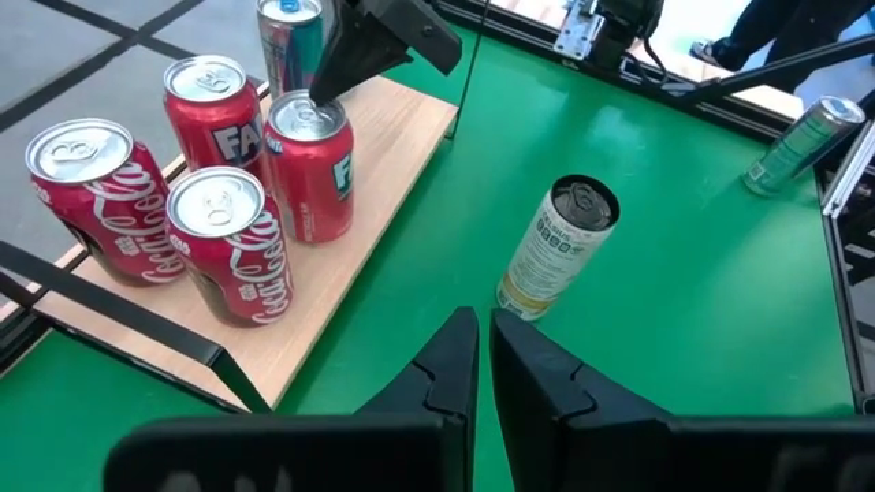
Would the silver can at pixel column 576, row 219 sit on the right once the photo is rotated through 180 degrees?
No
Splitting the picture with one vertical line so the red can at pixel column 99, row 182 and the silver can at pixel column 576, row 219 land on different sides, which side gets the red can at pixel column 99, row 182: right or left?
Left
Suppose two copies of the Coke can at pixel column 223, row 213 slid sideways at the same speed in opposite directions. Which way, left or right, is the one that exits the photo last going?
Right
